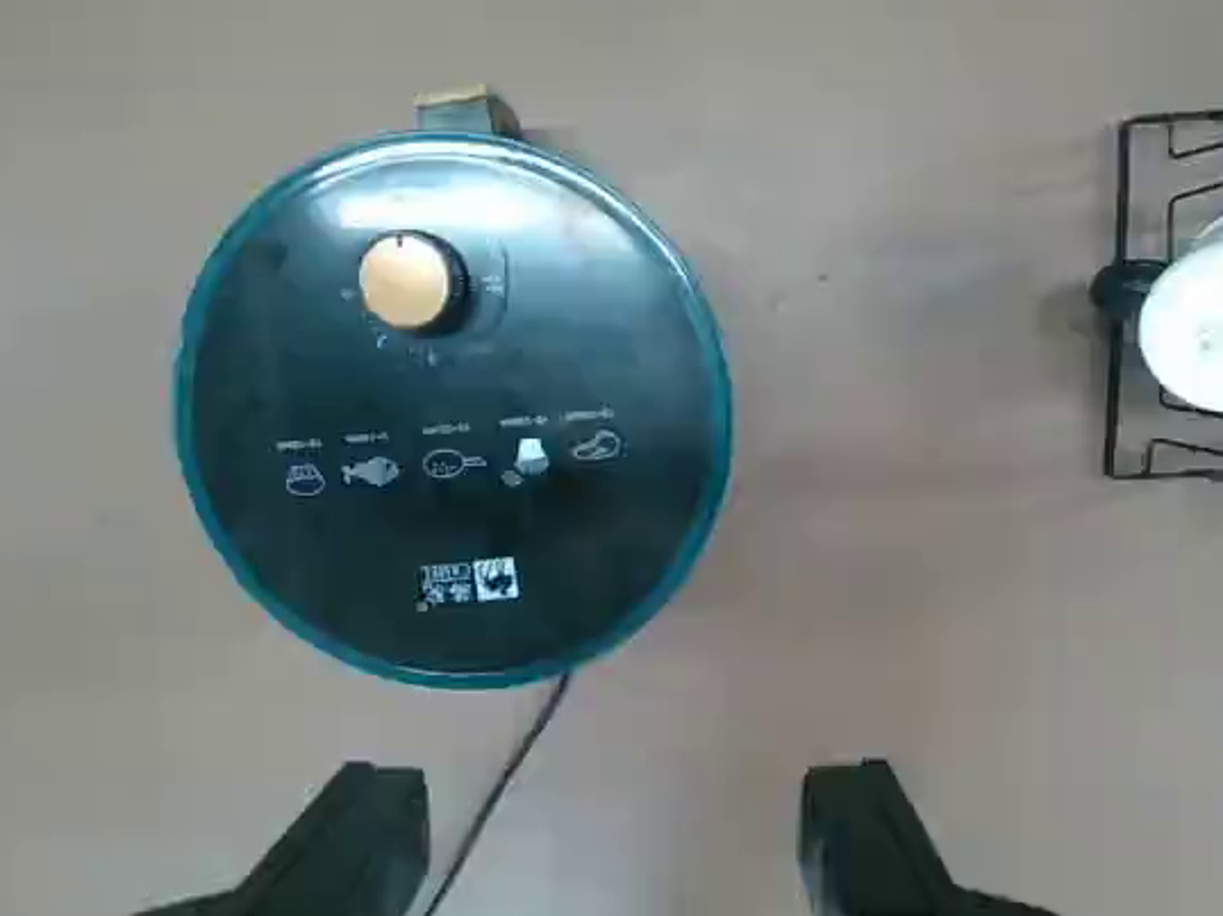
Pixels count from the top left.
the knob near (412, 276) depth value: 29.8 cm
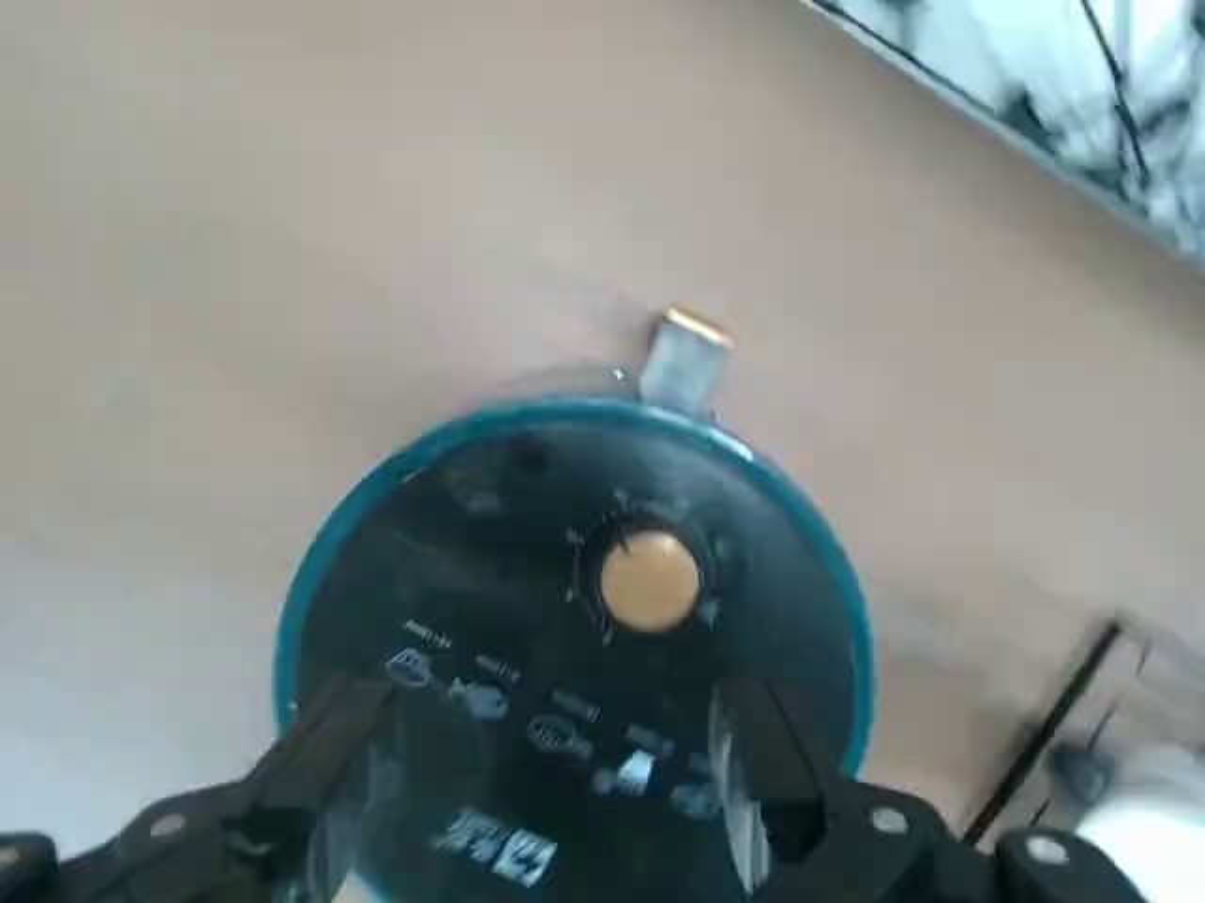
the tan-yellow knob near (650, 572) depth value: 22.7 cm
